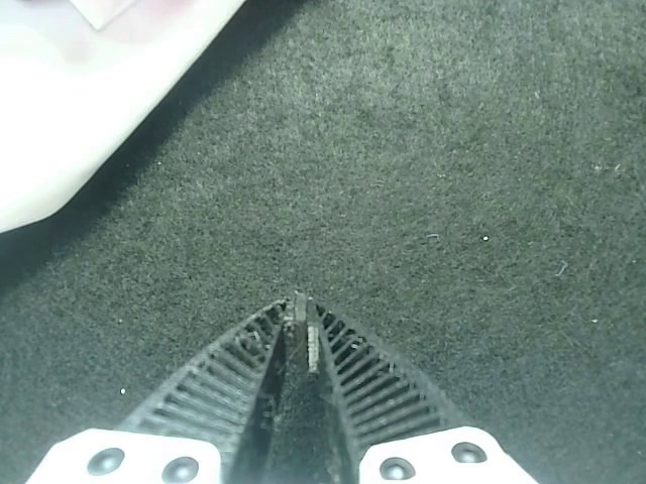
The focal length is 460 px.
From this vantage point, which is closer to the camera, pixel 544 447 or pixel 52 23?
pixel 544 447

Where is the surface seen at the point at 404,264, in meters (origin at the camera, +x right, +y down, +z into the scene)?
(0.028, 0.009, 0.146)

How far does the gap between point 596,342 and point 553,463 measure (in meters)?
0.037

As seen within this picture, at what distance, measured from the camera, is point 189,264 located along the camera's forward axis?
15.6cm

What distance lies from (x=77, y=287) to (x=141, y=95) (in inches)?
2.82

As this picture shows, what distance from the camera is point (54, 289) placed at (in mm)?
163

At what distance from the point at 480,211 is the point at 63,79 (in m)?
0.155

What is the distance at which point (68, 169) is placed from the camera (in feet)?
0.530

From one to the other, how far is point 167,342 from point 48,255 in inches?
2.18

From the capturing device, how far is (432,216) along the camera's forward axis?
0.483ft

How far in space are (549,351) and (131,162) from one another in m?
0.151

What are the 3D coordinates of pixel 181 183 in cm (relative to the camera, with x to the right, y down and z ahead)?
(-4.8, -1.8, 16.1)

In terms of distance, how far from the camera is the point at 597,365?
0.440ft

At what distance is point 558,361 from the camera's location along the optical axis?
136mm

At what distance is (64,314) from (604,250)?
178mm

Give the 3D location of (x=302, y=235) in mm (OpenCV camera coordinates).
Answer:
(-5, 0, 149)

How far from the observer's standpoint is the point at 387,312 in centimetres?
14.5

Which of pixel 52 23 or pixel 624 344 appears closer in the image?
pixel 624 344

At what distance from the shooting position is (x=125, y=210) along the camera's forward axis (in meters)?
0.163

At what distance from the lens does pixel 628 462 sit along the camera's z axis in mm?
127
